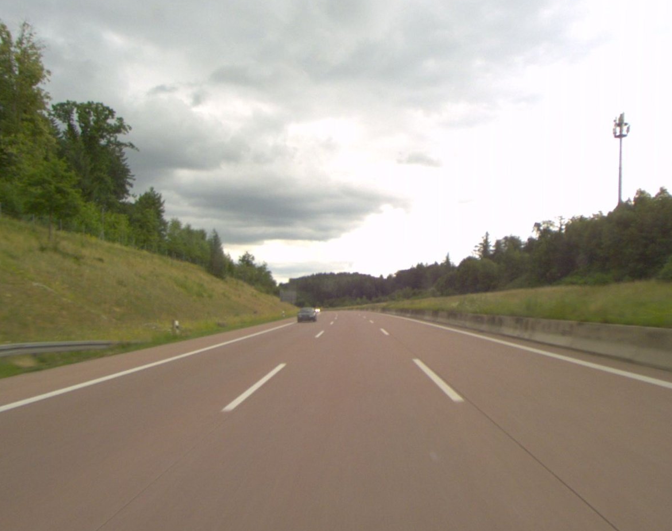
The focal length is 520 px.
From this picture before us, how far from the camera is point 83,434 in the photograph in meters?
7.22

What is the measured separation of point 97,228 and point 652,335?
6975cm

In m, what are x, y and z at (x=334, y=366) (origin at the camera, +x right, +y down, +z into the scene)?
(0.00, 2.71, 13.66)

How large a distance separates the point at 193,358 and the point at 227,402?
8.72 meters

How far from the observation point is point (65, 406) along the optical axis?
9.46 metres

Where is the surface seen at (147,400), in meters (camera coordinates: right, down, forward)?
(-3.45, 2.54, 9.66)

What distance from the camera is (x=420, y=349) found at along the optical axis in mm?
17696

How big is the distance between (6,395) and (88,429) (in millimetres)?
4819

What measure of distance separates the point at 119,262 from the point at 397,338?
40846 millimetres

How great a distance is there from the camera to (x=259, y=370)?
13547 mm

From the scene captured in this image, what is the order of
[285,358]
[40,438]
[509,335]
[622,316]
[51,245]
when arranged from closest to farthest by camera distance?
[40,438] < [622,316] < [285,358] < [509,335] < [51,245]

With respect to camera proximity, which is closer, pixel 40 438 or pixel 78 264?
pixel 40 438

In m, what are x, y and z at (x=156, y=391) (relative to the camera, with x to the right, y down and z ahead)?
(-3.66, 2.63, 10.72)

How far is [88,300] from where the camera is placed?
3348 centimetres

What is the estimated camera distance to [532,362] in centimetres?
1287

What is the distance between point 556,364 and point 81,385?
1122cm

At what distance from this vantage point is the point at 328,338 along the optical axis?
80.1 feet

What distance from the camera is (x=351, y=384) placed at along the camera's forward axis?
10.7m

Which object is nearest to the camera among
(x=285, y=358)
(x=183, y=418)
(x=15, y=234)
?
(x=183, y=418)

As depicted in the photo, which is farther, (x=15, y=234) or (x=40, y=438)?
(x=15, y=234)

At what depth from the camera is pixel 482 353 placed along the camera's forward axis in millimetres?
15542

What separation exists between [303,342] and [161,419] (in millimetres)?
14869

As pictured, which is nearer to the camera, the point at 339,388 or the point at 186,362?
the point at 339,388
